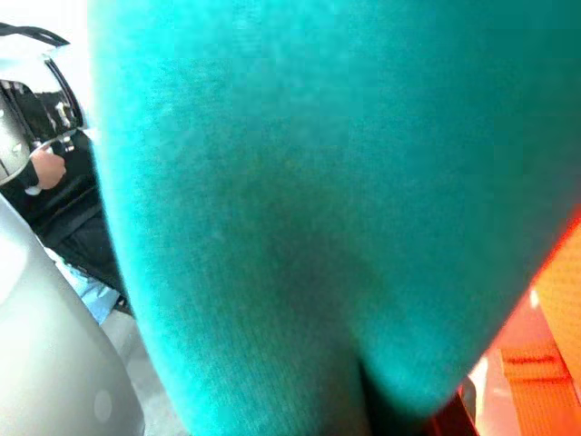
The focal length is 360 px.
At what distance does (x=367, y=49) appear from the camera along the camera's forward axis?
1.90 inches

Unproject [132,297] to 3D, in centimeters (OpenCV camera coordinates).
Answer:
(-2.5, 1.3, 5.8)

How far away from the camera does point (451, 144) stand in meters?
0.052

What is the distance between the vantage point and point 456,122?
0.052 m

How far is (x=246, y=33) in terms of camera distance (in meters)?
0.046

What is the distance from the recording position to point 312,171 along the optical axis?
5.2 centimetres

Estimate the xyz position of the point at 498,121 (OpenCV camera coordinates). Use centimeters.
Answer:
(3.1, -1.4, 5.2)

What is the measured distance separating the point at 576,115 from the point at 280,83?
0.043 metres

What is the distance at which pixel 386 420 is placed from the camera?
6.4 cm

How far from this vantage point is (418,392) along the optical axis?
6.2 centimetres

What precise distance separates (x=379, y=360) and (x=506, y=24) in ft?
0.176

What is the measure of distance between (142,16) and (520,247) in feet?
0.211

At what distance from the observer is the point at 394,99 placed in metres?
0.051

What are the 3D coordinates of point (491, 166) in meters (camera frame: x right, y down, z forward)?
(0.031, -0.008, 0.053)

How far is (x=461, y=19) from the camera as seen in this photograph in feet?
0.153

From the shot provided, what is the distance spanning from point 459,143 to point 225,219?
36 millimetres
